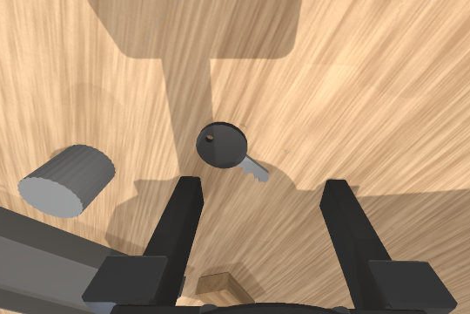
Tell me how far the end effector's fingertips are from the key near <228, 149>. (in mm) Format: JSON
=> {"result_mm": 36}
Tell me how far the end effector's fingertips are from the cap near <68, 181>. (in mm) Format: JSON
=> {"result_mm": 93}
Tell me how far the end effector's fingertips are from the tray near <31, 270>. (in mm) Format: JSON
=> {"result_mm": 221}
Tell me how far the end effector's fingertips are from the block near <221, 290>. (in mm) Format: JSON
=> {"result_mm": 102}
